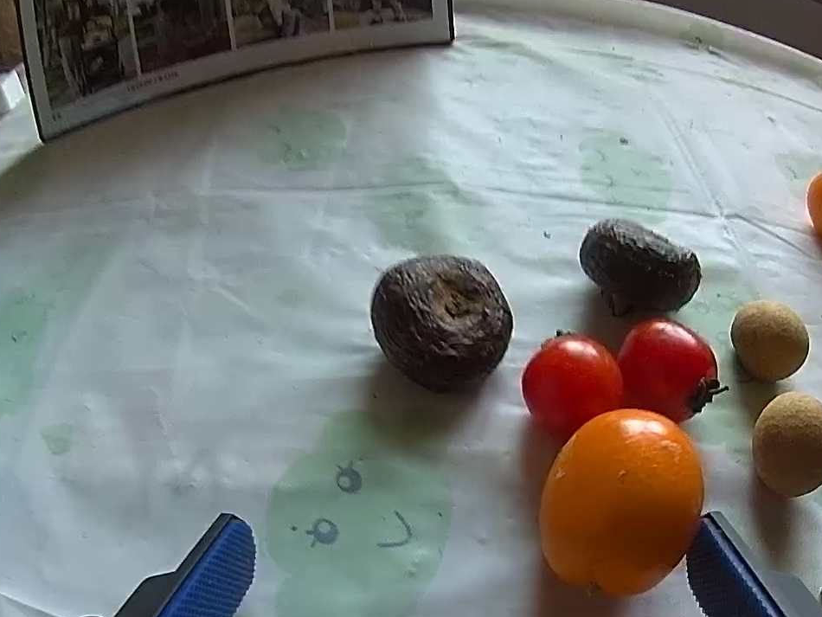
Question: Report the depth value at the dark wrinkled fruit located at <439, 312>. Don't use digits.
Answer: five inches

